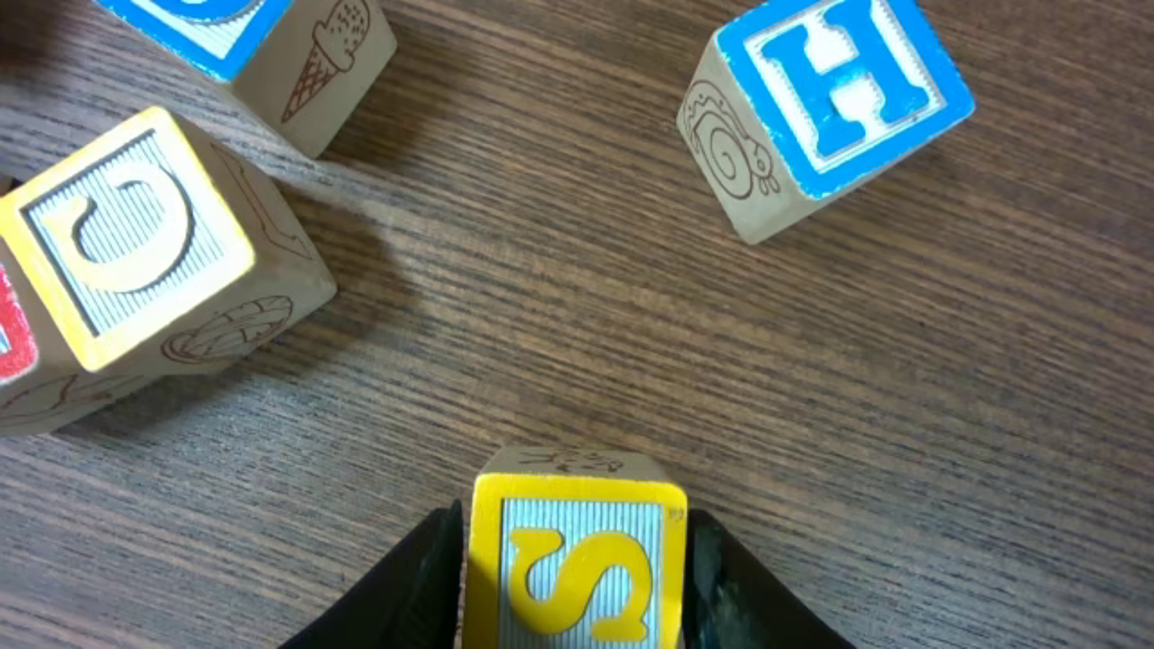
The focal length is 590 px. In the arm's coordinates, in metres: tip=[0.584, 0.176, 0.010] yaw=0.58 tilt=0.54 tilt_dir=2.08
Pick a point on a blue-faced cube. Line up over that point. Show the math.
Blue-faced cube: pixel (826, 91)
Where the gripper would land: (570, 537)
Offset right in the picture ≈ 0.036 m
Offset up in the picture ≈ 0.068 m
Picture right, in the arm's axes = (cos(yaw), sin(yaw)) = (cos(0.58), sin(0.58)) = (0.836, 0.548)
Picture up, in the arm's axes = (-sin(yaw), cos(yaw)) = (-0.548, 0.836)
Move = offset right × picture right + offset up × picture up = 0.036 × (0.836, 0.548) + 0.068 × (-0.548, 0.836) = (-0.007, 0.077) m
Target = tip + move = (0.584, 0.176) + (-0.007, 0.077) = (0.577, 0.253) m
Distance to move = √((-0.007)² + 0.077²) = 0.077 m
Lined up to begin with (within 0.02 m)? 0.077 ≥ 0.02, so no
